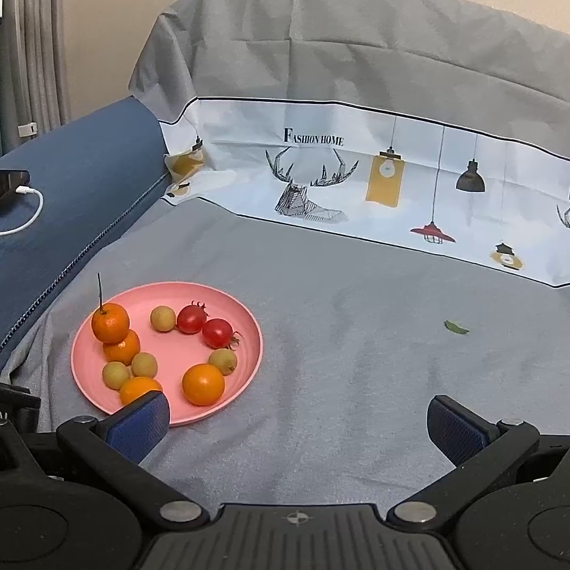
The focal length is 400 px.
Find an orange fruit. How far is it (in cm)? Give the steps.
Position in the image: (203, 384)
Opposite edges: (181, 384), (224, 384)
Apparent size = 224 - 181 = 43 px
Actual size ≈ 4.0 cm
Depth = focal length × actual size / apparent size = 400 × 4.0 / 43 = 37.2 cm
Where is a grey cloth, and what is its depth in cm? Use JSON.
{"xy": [360, 350], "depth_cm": 44.3}
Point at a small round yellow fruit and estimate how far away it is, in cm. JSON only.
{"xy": [162, 319], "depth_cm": 42.1}
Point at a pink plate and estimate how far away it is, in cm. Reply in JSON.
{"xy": [176, 350], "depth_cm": 40.9}
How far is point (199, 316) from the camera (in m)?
0.429
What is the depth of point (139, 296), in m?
0.447
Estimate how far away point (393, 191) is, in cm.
72.8
